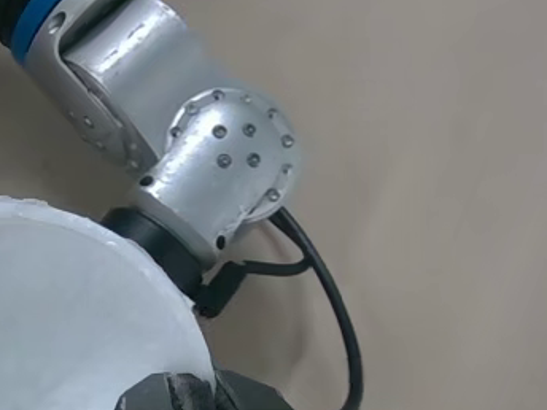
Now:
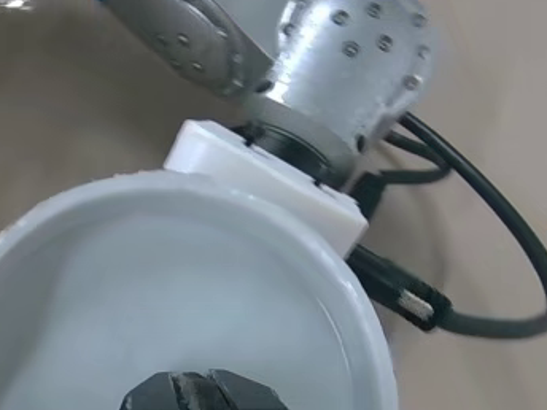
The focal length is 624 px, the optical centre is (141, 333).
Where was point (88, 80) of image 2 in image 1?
[9, 127]
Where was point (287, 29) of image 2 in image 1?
[175, 132]
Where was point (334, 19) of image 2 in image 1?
[215, 132]
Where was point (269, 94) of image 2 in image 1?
[149, 188]
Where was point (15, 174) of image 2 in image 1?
out of view
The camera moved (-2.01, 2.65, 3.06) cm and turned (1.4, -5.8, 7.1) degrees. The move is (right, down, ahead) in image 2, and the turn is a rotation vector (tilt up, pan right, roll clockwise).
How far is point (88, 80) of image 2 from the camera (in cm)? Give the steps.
Match in image 1: (9, 127)
Lens distortion: small
Without the rotation = (9, 127) rotated by (-1.4, 5.8, -7.1) degrees = (52, 161)
Shift in y = 161 - 80 = 81 px
Pixels from centre = 161 - 333 = -172 px
Depth = (focal length · move down - pixels from centre · move ahead) / shift = (624 · 2.65 - (-172) · 3.06) / 81 = (1653.6 - (-526.32)) / 81 = 2179.92 / 81 = 26.9 cm
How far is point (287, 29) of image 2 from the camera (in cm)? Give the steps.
Match in image 1: (175, 132)
Lens distortion: small
Without the rotation = (175, 132) rotated by (-1.4, 5.8, -7.1) degrees = (214, 140)
Shift in y = 140 - 29 = 111 px
Pixels from centre = 140 - 333 = -193 px
Depth = (focal length · move down - pixels from centre · move ahead) / shift = (624 · 2.65 - (-193) · 3.06) / 111 = (1653.6 - (-590.58)) / 111 = 2244.18 / 111 = 20.2 cm
